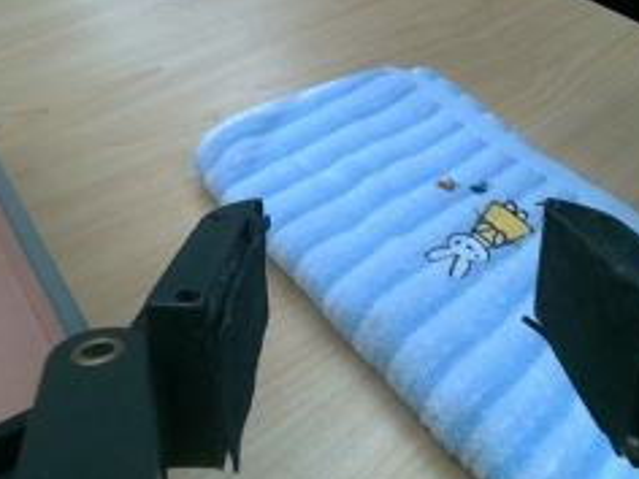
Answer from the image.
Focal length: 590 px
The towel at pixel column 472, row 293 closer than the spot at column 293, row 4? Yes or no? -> yes
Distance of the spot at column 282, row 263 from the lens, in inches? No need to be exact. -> 10in
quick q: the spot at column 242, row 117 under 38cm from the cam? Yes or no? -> yes
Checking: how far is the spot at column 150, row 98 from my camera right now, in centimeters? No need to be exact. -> 34cm
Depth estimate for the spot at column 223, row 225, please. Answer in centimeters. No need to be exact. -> 9cm
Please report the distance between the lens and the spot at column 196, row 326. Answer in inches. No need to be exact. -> 3in
